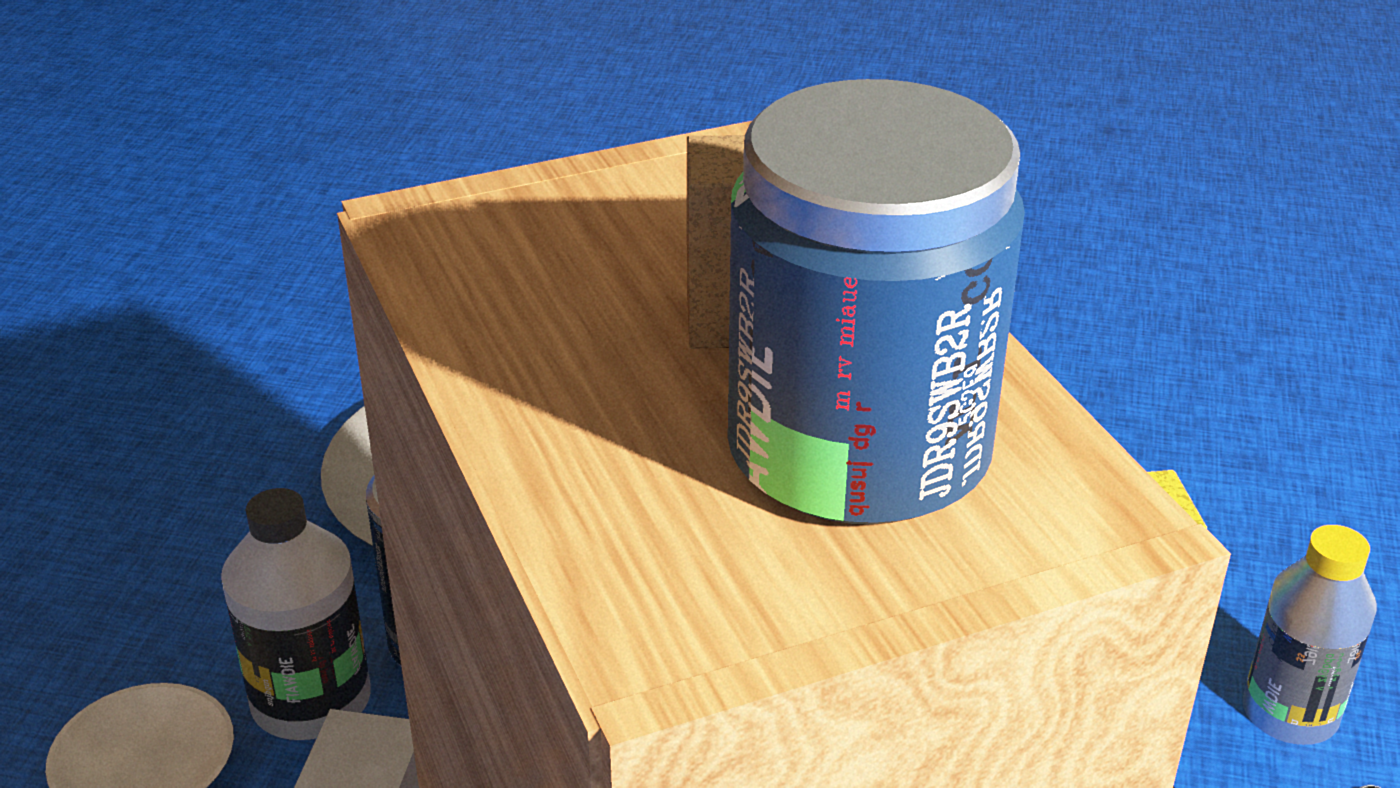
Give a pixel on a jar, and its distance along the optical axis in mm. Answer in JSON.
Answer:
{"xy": [871, 297], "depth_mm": 455}

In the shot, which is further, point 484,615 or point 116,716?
point 116,716

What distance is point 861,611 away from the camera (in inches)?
18.91

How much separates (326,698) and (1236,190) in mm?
900

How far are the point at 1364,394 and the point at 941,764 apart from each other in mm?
840

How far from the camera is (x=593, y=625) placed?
1.561 ft

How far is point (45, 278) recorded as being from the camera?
4.429 ft

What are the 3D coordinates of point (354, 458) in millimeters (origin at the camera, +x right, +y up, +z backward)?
(-229, -43, -1147)

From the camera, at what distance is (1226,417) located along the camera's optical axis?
3.968 ft

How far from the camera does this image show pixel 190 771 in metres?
0.945

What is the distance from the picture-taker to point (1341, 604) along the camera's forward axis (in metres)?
0.913

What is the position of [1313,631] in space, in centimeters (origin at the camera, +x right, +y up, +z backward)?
(32.6, -12.6, -91.9)

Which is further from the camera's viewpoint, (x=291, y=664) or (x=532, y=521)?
(x=291, y=664)

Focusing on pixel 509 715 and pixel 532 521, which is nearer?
pixel 532 521

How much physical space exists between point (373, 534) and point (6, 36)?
99.3 centimetres

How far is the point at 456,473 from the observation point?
0.539 metres

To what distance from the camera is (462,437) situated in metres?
0.543

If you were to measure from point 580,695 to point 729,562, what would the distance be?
65 millimetres
